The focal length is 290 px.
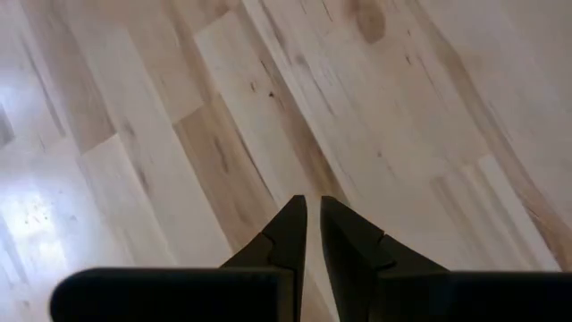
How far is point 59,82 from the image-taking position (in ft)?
0.78

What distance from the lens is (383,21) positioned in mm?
184

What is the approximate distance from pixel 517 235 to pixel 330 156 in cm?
12.0

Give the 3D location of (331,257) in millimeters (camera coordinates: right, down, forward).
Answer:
(13, 29, 89)

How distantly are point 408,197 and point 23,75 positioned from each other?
0.32 m

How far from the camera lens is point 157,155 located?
218 mm

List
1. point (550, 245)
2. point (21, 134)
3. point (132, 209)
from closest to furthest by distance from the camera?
point (550, 245) < point (132, 209) < point (21, 134)

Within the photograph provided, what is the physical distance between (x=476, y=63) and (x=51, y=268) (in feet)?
1.15

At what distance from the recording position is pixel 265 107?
0.20m

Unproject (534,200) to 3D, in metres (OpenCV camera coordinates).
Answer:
(0.144, 0.022, 0.167)

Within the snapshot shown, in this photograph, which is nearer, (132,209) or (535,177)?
(535,177)

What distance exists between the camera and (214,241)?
20.9 cm

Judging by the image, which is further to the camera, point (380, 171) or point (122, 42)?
point (122, 42)

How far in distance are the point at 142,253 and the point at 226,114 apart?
0.411 ft

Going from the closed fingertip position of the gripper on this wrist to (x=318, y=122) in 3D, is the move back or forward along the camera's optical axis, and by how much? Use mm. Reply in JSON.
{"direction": "forward", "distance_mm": 83}

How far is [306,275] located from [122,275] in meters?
0.17

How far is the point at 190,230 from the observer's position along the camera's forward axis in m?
0.21

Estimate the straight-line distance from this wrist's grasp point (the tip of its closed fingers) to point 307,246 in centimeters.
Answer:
9.3

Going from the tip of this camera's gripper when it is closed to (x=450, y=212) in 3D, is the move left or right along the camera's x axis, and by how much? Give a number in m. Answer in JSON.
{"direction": "right", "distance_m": 0.089}

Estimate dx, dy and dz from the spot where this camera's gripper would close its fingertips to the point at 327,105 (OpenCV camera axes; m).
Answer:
(0.016, -0.058, 0.082)

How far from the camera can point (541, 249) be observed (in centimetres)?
16.7

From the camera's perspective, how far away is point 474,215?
6.85 inches

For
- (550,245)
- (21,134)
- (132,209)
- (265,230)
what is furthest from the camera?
(21,134)

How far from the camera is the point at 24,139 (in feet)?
0.80

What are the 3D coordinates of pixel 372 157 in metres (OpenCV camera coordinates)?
(0.054, -0.004, 0.186)

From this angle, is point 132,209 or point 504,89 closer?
point 504,89
